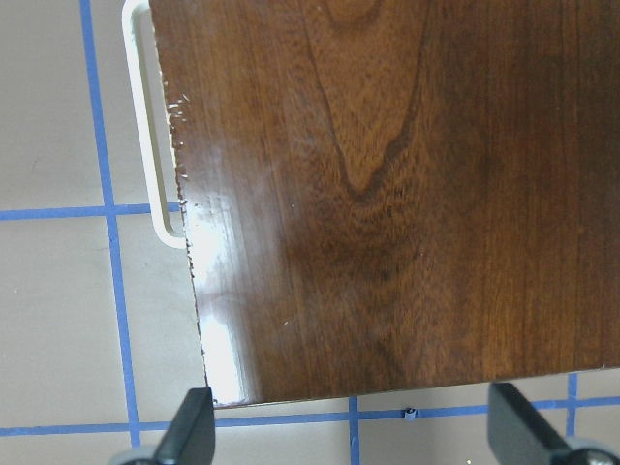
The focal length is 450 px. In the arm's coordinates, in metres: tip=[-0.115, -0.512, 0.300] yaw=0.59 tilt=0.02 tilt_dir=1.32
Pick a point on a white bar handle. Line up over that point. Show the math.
White bar handle: pixel (158, 217)
Going straight down, the gripper lands at: (333, 315)
Gap right in the picture: about -0.118 m
Gap up in the picture: about 0.056 m
Picture right, in the arm's axes = (cos(yaw), sin(yaw)) = (cos(0.59), sin(0.59)) = (0.831, 0.556)
Picture up, in the arm's axes = (-sin(yaw), cos(yaw)) = (-0.556, 0.831)
Move = gap right * picture right + gap up * picture up = -0.118 * (0.831, 0.556) + 0.056 * (-0.556, 0.831) = (-0.129, -0.019) m
Target = tip + move = (-0.115, -0.512) + (-0.129, -0.019) = (-0.244, -0.531) m
Length of the move = sqrt((-0.129)^2 + (-0.019)^2) = 0.130 m
Lined up before moving (within 0.02 m)? 0.130 >= 0.02, so no
